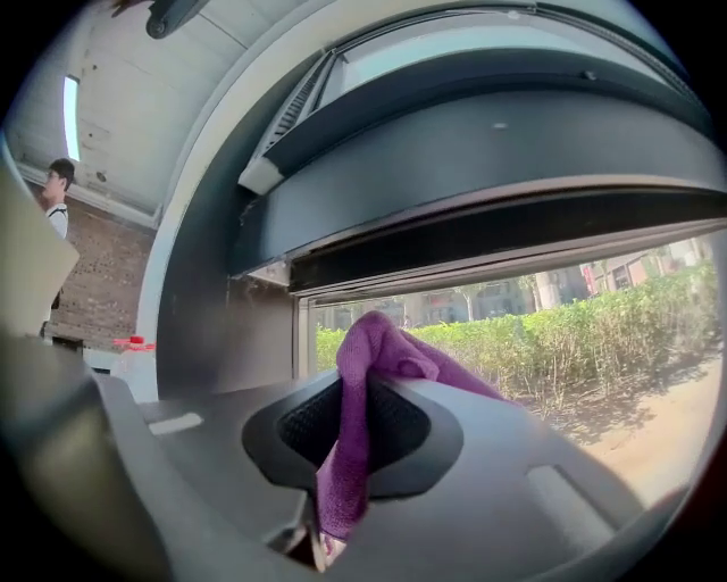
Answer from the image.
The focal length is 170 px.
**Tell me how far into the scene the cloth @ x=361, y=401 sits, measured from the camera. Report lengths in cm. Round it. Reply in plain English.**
Looks like 9 centimetres.

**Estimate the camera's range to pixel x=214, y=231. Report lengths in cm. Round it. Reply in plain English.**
Pixel x=214, y=231 sits about 11 centimetres away.

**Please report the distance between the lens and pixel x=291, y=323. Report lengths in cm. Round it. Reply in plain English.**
It's roughly 16 centimetres from the lens.

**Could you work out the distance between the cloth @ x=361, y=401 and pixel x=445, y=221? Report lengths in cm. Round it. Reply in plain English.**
Around 13 centimetres.

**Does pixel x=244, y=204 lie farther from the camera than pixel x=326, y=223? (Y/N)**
Y

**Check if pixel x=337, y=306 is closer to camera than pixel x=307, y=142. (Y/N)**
N

